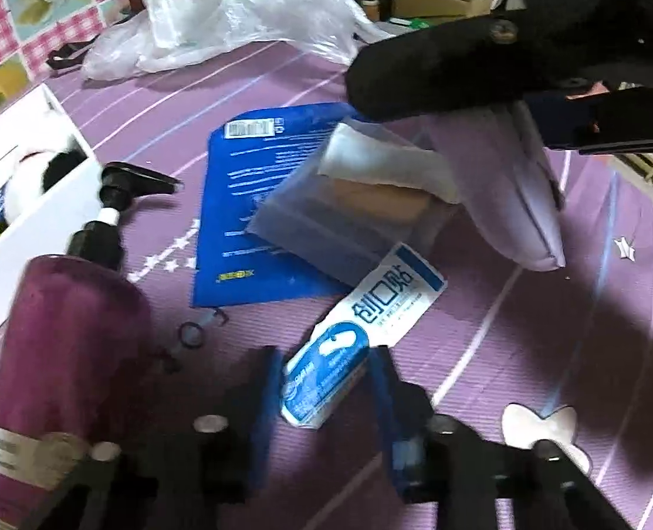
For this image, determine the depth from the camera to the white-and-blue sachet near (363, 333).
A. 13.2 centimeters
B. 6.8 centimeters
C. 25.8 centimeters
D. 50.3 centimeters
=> A
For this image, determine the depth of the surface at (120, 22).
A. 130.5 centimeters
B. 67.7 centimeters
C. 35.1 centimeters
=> C
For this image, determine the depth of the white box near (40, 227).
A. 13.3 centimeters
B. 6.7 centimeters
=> A
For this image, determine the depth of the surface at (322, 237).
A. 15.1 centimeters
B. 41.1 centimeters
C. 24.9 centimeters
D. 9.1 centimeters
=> A
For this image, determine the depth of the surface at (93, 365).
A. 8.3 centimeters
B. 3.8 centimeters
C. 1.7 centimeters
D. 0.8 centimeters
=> A
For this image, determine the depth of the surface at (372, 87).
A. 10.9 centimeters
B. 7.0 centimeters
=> B
